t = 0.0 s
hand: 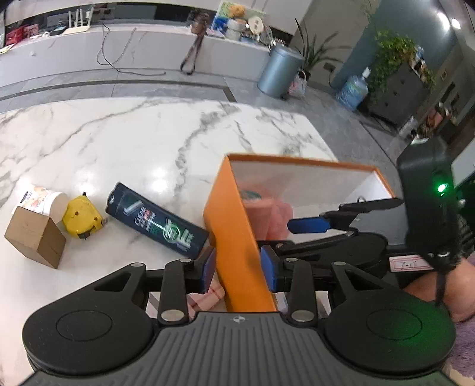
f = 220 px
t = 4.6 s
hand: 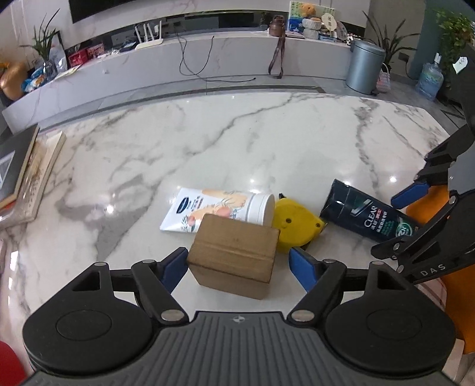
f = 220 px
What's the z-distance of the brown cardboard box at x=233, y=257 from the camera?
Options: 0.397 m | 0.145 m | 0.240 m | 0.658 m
0.145 m
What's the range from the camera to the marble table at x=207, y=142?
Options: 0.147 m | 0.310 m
0.310 m
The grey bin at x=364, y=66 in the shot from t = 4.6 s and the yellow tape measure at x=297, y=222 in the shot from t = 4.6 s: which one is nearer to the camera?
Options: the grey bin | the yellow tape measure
the yellow tape measure
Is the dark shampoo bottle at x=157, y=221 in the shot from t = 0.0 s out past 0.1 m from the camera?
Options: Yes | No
Yes
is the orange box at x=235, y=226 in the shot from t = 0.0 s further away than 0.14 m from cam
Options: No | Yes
Yes
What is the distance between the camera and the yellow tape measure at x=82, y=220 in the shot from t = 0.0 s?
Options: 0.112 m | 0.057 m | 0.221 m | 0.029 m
0.221 m
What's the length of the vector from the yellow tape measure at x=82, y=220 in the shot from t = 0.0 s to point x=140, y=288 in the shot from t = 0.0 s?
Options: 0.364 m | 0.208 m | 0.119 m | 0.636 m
0.208 m
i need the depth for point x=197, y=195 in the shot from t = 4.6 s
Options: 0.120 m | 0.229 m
0.229 m
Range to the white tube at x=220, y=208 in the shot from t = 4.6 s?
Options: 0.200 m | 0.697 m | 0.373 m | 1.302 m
0.200 m
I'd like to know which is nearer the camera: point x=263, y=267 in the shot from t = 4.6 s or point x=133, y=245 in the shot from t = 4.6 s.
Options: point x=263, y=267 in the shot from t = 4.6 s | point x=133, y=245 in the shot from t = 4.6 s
point x=263, y=267 in the shot from t = 4.6 s
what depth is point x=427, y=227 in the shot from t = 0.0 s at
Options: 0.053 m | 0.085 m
0.085 m
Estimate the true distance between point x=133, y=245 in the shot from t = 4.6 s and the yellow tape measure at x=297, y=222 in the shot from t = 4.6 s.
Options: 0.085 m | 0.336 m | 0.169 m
0.169 m
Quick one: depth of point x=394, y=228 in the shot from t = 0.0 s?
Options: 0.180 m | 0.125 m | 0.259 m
0.125 m
